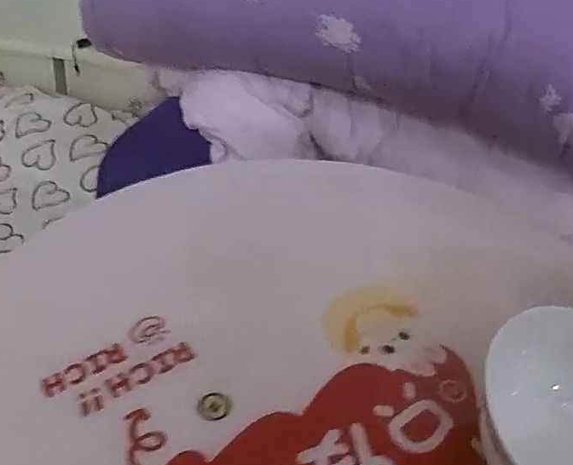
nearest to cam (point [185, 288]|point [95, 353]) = point [95, 353]
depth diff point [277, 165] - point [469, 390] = 5.7 in
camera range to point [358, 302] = 13.7 in
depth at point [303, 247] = 14.9 in
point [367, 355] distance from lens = 12.4 in
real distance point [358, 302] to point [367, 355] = 1.7 in
